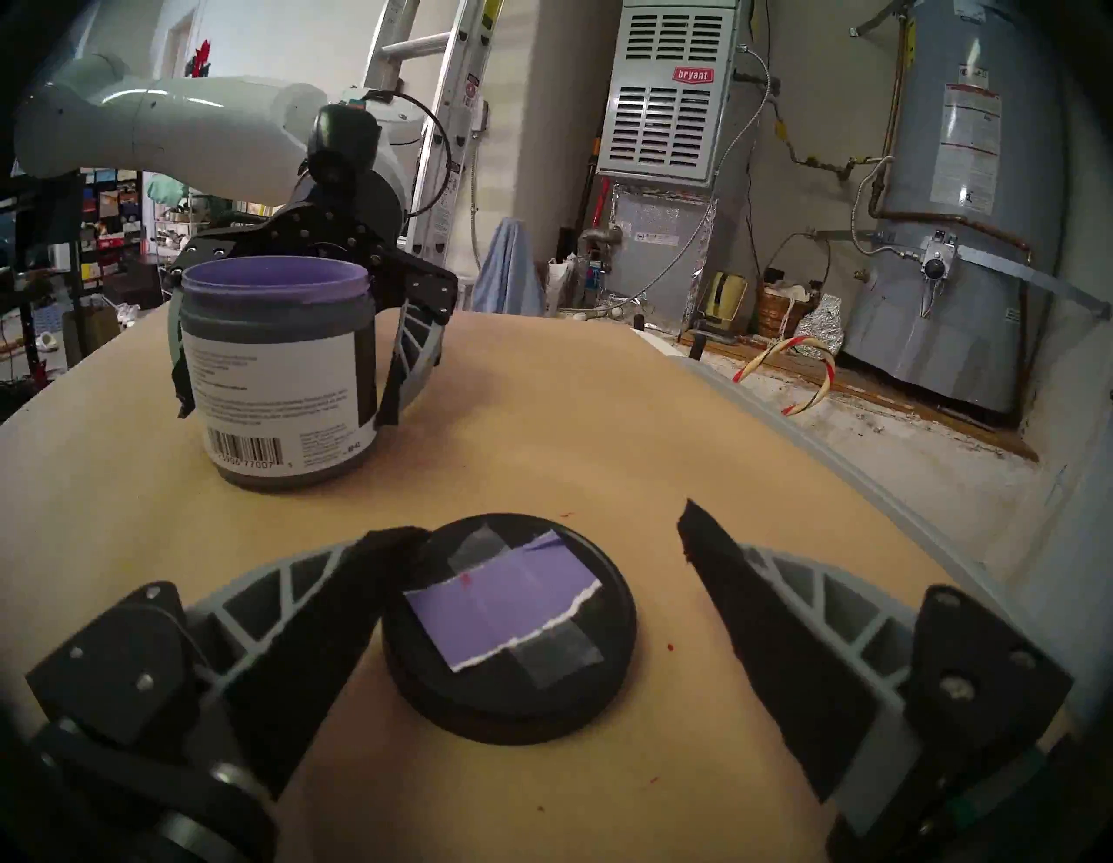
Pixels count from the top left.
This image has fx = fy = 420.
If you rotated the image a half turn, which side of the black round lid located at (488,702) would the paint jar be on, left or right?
right

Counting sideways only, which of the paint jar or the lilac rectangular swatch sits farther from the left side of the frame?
the lilac rectangular swatch

